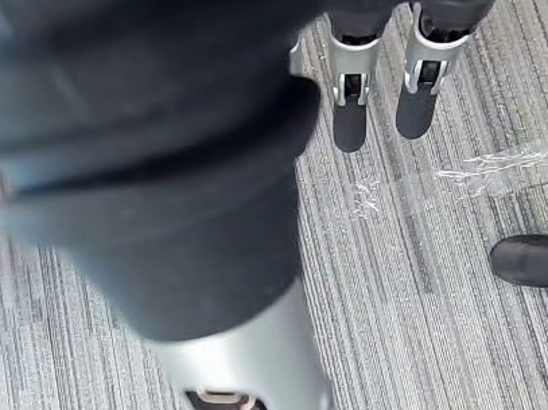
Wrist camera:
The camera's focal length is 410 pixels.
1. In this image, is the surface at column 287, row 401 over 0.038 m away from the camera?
Yep
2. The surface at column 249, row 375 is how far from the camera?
0.070 m
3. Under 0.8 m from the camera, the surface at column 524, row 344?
Yep
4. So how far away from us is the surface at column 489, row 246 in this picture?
0.525 m
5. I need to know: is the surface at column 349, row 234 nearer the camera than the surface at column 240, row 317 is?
Nope
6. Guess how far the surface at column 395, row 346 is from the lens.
0.573 m
